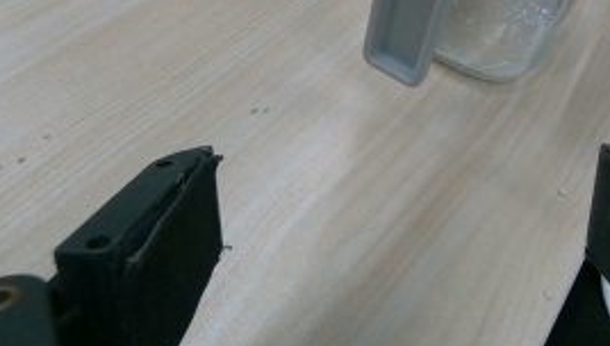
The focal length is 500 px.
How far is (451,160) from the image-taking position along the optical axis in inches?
6.59

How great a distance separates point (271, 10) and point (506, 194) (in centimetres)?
12.0

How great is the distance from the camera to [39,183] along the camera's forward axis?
16.1cm

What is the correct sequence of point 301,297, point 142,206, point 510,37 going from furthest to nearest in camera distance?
point 510,37 → point 301,297 → point 142,206

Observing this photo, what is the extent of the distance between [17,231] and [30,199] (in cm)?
1.0

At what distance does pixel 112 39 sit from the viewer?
0.194 m

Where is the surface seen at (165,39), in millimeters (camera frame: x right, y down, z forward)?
(-53, -51, 194)

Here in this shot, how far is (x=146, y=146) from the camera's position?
0.169m

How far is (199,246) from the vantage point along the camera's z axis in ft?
0.298

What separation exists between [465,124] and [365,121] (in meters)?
0.037

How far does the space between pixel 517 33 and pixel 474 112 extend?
0.108 feet

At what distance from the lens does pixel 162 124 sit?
0.569 ft

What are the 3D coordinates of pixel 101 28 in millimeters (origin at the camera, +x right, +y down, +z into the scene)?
(-78, -56, 197)

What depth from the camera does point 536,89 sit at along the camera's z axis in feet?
0.608

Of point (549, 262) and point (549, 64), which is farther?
point (549, 64)

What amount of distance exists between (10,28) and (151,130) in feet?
0.246

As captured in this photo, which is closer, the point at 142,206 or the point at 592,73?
the point at 142,206

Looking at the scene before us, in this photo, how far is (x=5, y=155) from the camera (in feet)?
0.544

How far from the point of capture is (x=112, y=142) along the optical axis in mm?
169

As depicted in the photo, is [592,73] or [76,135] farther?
[592,73]

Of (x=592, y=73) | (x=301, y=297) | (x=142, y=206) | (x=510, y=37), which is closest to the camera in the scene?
(x=142, y=206)

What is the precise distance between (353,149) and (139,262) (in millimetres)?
109

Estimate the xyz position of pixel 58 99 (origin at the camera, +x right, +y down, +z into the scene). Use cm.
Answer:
(-8.4, -2.6, 17.8)
